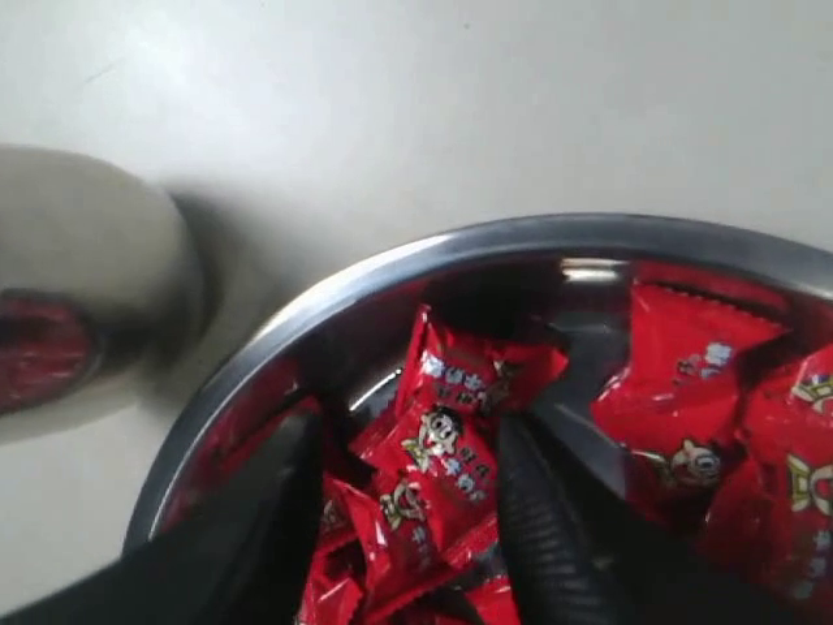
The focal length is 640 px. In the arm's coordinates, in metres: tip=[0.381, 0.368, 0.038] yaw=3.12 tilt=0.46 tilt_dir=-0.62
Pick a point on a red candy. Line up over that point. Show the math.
Red candy: pixel (437, 472)
Going straight down, the gripper lands at: (464, 407)
Gap right in the image ≈ -0.007 m
Gap up in the image ≈ -0.017 m
Image right, in the arm's axes = (cos(yaw), sin(yaw)) = (cos(3.12), sin(3.12)) = (-1.000, 0.022)
Image up, in the arm's axes = (-sin(yaw), cos(yaw)) = (-0.022, -1.000)
Move = gap right · image right + gap up · image up = -0.007 · (-1.000, 0.022) + (-0.017) · (-0.022, -1.000) = (0.007, 0.017) m
Target = tip + move = (0.381, 0.368) + (0.007, 0.017) = (0.388, 0.385) m
Distance to move = √(0.007² + 0.017²) = 0.018 m
Lined up to begin with (within 0.02 m)? 0.018 < 0.02, so yes
